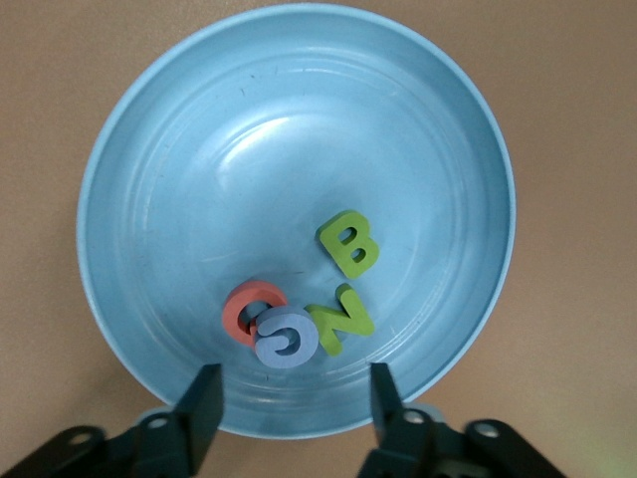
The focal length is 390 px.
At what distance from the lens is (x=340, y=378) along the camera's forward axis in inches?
8.32

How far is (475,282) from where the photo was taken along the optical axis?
0.204 metres

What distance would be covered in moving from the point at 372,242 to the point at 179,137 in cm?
10.1

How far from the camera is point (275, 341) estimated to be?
188mm

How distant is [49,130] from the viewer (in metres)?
0.158

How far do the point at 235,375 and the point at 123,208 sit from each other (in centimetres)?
9.8

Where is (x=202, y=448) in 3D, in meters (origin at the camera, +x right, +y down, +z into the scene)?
(-0.040, 0.070, 0.128)

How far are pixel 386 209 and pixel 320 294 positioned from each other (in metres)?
0.055

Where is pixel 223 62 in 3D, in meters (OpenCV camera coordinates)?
(-0.039, -0.072, 0.154)

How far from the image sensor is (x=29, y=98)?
0.153m

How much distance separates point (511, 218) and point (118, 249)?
18.2 cm

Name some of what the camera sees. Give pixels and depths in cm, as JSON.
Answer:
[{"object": "blue plate", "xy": [199, 148], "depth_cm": 16.9}]

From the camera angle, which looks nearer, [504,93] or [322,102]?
[322,102]

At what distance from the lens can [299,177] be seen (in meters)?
0.183

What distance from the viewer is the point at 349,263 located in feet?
0.625

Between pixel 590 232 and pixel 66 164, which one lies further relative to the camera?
pixel 590 232

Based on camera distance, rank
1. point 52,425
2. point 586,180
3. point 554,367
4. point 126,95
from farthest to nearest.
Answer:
point 554,367, point 586,180, point 52,425, point 126,95

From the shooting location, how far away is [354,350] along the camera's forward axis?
0.694 ft
